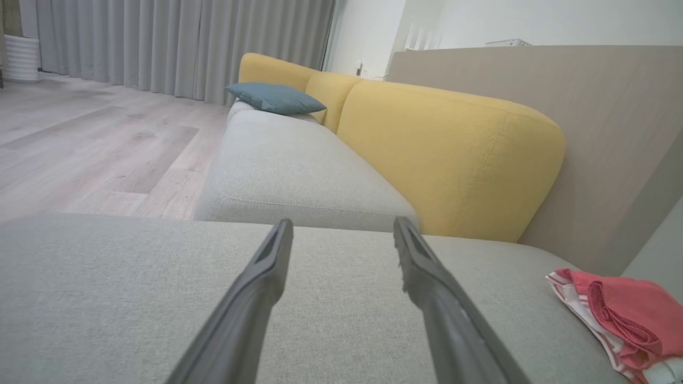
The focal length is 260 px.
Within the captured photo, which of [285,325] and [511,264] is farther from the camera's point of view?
[511,264]

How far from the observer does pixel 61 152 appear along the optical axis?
46.37 inches

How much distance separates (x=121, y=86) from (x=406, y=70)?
3.216m

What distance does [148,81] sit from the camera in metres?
2.951

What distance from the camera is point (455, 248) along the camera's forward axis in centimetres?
49.8

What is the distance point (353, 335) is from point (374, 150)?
3.093 ft

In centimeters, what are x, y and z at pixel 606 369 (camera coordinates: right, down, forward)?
(32.1, 20.1, 29.1)

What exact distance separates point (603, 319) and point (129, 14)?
409.5 cm

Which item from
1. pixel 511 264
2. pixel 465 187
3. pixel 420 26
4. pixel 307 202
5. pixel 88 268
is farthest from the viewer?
pixel 420 26

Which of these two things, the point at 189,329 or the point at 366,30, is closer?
the point at 189,329

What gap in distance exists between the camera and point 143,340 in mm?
202

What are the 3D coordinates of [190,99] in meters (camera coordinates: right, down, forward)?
(-1.839, -1.270, 3.138)

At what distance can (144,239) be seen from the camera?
31.7 centimetres

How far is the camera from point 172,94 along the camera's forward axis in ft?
10.062

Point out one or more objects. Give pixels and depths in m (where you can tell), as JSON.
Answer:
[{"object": "yellow backrest", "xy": [453, 155], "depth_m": 0.694}, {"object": "wood-look wall panel", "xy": [613, 133], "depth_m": 0.611}, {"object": "garment", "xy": [630, 314]}]

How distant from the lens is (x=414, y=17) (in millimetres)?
1653

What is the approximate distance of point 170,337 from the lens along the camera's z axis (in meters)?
0.209

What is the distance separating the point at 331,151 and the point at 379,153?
215 mm
